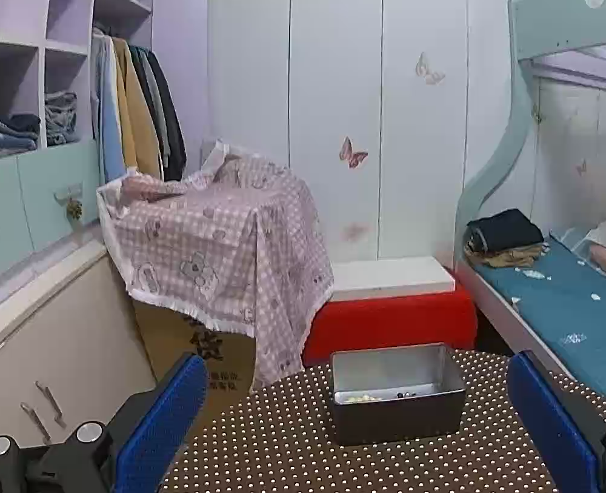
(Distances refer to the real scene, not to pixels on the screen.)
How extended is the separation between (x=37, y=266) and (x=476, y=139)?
1758mm

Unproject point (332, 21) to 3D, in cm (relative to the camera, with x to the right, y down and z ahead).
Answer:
(9.5, -98.0, 142.6)

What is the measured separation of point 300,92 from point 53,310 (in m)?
1.277

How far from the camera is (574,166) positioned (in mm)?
1556

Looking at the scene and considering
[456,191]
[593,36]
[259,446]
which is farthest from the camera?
[456,191]

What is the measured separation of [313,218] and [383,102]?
0.601 metres

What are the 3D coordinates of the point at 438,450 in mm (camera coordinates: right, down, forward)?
(141, 225, 348)

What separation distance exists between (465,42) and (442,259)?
1.068 metres

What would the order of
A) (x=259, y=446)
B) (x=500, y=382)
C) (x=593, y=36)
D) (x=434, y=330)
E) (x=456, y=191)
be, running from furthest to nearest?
(x=456, y=191)
(x=434, y=330)
(x=593, y=36)
(x=500, y=382)
(x=259, y=446)

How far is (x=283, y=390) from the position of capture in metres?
0.479

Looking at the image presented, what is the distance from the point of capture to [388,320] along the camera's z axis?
1456 millimetres

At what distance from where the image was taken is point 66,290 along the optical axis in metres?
0.750

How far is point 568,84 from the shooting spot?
4.674ft

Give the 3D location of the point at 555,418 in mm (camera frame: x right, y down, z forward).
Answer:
(61, 44, 71)

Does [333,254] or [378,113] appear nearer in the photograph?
[378,113]

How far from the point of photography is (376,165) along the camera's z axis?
1627 mm

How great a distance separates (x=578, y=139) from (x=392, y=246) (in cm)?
116.6

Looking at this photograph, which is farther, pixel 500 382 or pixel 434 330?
pixel 434 330

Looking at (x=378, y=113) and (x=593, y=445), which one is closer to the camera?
(x=593, y=445)

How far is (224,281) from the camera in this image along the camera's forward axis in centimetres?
92.4

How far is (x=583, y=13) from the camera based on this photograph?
2.744ft

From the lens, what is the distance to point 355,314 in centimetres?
144.4

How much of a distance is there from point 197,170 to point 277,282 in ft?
2.566
